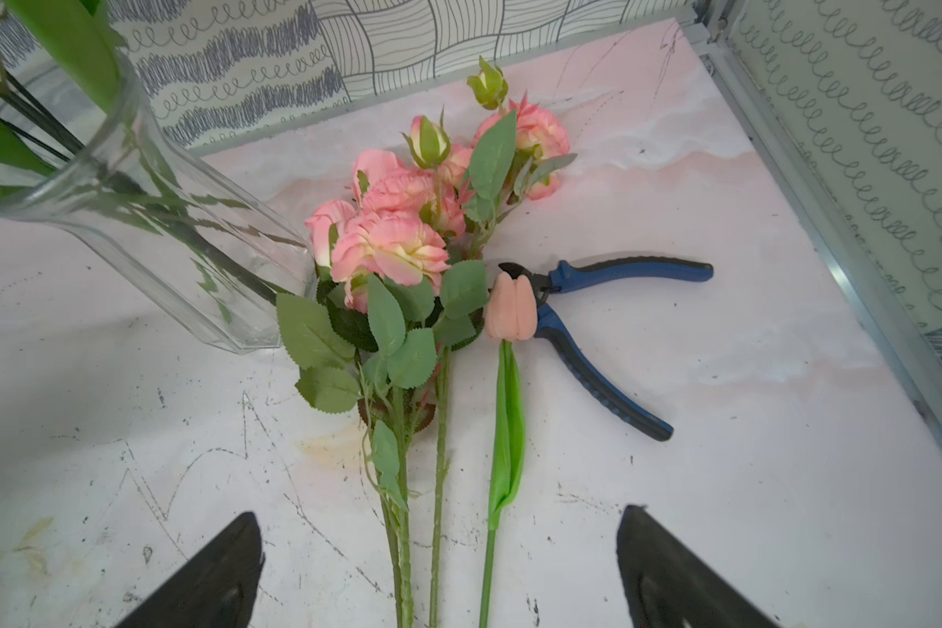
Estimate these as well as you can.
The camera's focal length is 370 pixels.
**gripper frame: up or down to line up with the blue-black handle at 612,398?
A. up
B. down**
B. down

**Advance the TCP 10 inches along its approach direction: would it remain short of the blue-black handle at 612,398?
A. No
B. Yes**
A. No

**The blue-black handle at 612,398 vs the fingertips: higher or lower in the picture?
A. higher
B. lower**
A. higher

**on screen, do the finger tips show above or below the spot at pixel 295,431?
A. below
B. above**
A. below

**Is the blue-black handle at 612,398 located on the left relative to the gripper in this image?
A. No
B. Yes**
A. No

